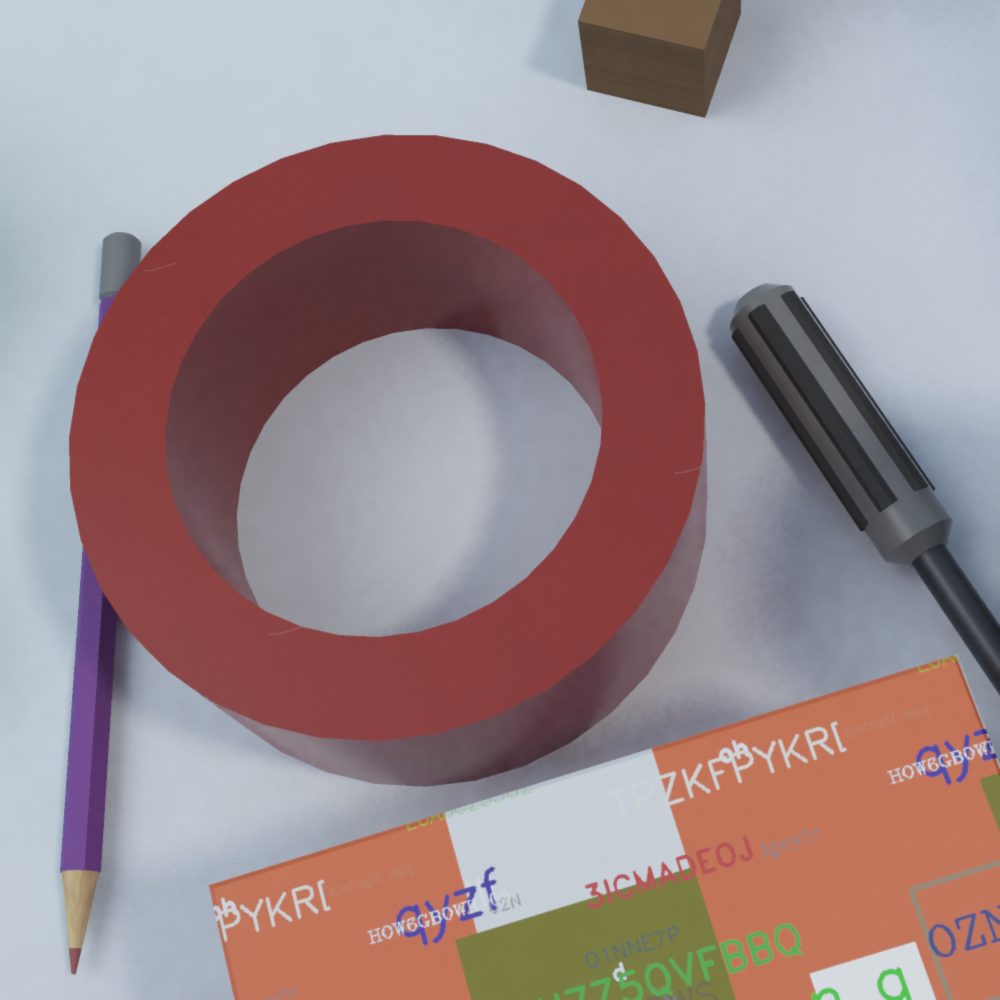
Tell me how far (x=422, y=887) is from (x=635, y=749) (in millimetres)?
86

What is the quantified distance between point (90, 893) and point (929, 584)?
0.16 m

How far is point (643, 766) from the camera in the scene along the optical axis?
0.25 meters

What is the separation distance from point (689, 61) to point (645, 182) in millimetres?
27

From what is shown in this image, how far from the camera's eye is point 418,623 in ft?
1.11

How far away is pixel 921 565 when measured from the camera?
321 millimetres

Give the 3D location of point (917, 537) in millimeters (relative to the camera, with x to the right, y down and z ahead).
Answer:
(76, 7, 318)

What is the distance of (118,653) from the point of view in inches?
13.57

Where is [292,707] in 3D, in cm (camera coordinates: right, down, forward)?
(-3.4, 3.4, 28.7)

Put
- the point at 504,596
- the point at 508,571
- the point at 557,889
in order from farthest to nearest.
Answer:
the point at 508,571, the point at 504,596, the point at 557,889

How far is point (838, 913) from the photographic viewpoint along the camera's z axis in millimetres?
241

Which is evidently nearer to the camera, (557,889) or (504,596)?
(557,889)

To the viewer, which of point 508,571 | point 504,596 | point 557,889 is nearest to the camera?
point 557,889

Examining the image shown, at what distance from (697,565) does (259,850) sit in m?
0.10

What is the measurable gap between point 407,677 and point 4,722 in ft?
0.33

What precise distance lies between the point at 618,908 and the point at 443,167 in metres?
0.14

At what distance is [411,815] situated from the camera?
32.8 cm

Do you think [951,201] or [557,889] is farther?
[951,201]

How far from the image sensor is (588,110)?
36.9 centimetres

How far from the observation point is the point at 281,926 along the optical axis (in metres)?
0.25

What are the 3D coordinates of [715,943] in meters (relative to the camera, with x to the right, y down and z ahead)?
(0.030, 0.061, 0.242)

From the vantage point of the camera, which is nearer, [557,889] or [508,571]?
[557,889]

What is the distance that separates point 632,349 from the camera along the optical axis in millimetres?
300
